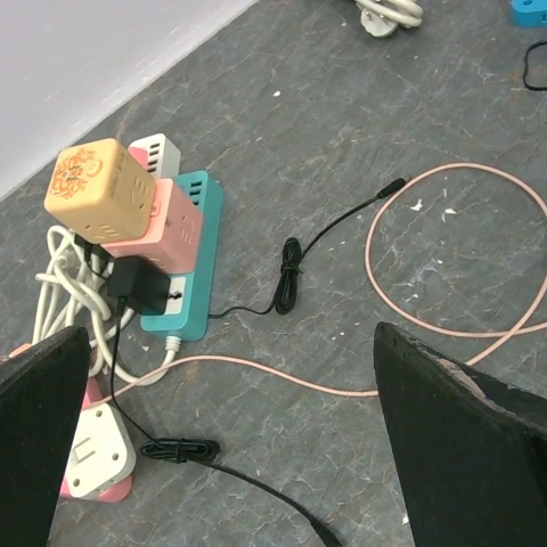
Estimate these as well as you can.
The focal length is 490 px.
Operator: Should you shift left or right to be lined up with the teal power strip seen at (198, 299)? Tell me briefly.
Robot: The teal power strip seen at (198, 299)? left.
Operator: Give the horizontal offset in the image from the fingertips to the white adapter seen at (158, 152). Report lengths in millimeters. Tell me briefly.
Robot: Around 75 mm left.
Operator: How much reach is still needed along the approach axis to get level with the black plug seen at (137, 284)? Report lengths in millimeters. Tell me briefly.
Robot: 165 mm more.
Operator: How far back from the lens is the pink adapter seen at (172, 222)? Report lengths in millimeters. Tell me briefly.
Robot: About 394 mm from the camera.
Operator: Is the black plug seen at (137, 284) left or right of the robot hand? Tell me briefly.
Robot: The answer is left.
Operator: the yellow cube adapter seen at (99, 189) less than 340 mm from the end effector fingertips
Write 1 for yes and 0 for no.
Robot: 1
Operator: Find the depth of the teal power strip seen at (198, 299). Report lengths in millimeters. Tell me briefly.
Robot: Maybe 430 mm.
